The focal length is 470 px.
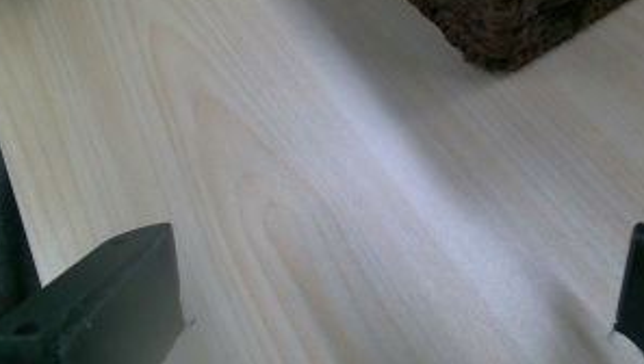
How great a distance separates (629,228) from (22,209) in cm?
18.7

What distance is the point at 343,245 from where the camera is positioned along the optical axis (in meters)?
0.13

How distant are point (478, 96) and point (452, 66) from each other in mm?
14

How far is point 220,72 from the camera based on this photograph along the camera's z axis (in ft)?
0.56

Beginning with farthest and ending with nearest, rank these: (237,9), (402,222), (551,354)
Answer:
(237,9), (402,222), (551,354)

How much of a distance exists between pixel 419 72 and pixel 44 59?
0.482ft

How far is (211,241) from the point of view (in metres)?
0.14

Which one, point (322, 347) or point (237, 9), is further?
point (237, 9)

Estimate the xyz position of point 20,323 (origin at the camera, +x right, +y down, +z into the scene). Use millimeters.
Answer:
(-38, 18, 60)

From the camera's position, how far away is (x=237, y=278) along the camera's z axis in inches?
5.38

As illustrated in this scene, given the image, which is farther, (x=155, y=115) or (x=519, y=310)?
(x=155, y=115)

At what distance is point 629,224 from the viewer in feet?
0.39

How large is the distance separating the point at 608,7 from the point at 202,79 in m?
0.14

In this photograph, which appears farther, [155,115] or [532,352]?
[155,115]

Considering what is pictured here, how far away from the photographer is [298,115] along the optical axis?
15.6 cm

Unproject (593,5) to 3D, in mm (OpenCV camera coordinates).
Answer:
(82, -54, 140)

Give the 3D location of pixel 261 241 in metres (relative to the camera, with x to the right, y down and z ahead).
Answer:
(-0.018, 0.018, 0.140)

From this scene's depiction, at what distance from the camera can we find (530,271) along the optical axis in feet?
0.39

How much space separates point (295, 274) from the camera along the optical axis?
133 millimetres

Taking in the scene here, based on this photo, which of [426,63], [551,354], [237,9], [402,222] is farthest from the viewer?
[237,9]

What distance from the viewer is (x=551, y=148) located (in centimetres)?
13.1

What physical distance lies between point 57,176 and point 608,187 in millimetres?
174

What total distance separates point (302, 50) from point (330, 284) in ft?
0.28
